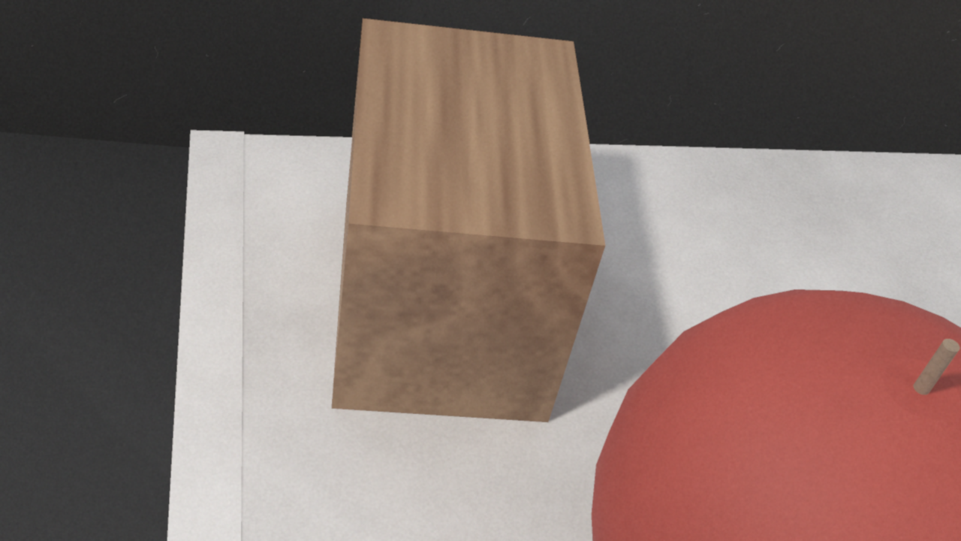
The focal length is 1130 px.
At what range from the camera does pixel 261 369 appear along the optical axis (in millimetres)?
251

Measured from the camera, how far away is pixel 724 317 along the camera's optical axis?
195mm

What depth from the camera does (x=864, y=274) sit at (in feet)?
0.999

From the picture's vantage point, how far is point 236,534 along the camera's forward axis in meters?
0.222

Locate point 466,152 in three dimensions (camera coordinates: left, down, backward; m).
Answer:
(0.003, -0.024, -0.226)

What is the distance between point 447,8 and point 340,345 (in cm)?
37.3

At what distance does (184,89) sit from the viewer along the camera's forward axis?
60.2 cm

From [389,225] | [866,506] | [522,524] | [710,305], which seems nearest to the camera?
[866,506]

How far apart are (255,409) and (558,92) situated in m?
0.095

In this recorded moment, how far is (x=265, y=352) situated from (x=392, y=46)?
0.074m

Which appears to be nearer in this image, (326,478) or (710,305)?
(326,478)

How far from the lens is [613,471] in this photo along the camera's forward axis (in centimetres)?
18.9

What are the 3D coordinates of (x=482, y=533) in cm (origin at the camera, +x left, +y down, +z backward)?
(0.0, 5.4, -23.1)

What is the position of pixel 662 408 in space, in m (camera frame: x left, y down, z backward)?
(-0.030, 0.023, -0.184)

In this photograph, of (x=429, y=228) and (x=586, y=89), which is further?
(x=586, y=89)

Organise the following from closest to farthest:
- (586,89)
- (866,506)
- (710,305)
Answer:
(866,506) → (710,305) → (586,89)

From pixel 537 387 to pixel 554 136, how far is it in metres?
0.054

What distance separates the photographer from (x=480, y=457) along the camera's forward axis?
24.4 cm

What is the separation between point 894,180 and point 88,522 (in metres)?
0.337

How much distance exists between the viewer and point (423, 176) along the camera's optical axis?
0.219 metres

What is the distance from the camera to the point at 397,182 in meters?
0.217

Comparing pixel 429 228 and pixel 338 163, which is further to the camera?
pixel 338 163

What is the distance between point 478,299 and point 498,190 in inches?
0.86
